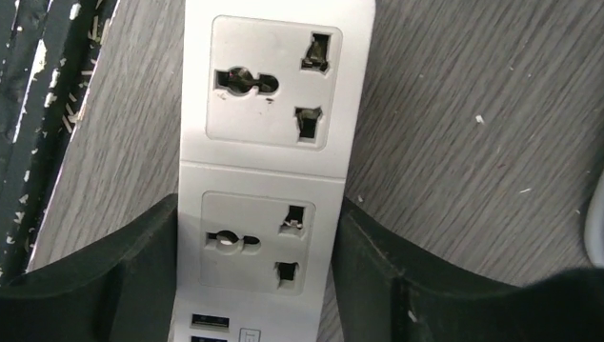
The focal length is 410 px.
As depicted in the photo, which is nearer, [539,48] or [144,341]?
[144,341]

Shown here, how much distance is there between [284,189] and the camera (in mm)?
118

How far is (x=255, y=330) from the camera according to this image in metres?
0.138

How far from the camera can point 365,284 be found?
9.9 centimetres

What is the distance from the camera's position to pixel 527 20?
0.444ft

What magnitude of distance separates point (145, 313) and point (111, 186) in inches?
2.79

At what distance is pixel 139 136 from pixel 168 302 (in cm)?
6.1

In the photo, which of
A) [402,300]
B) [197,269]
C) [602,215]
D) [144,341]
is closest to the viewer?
[402,300]

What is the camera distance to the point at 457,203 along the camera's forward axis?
0.158 m

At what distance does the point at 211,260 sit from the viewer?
0.126 m

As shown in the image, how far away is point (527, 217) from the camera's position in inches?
6.33

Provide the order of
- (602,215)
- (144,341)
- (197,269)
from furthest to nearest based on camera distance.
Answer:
(602,215), (197,269), (144,341)

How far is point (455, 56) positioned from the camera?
139mm

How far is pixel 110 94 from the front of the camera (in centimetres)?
14.0

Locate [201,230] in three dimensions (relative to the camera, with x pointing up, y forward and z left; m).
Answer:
(-0.018, 0.122, 0.030)

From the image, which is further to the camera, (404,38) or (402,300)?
(404,38)

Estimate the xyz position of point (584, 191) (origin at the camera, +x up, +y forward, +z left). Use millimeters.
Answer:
(-7, 158, -101)

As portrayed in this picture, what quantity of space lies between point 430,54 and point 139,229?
0.105 m

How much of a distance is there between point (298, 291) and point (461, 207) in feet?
0.230

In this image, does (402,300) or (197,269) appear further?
(197,269)

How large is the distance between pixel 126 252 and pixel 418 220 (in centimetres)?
10.9

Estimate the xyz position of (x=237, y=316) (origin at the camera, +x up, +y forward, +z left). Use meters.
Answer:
(-0.048, 0.135, 0.021)

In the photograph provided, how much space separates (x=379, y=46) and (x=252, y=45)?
0.052 meters
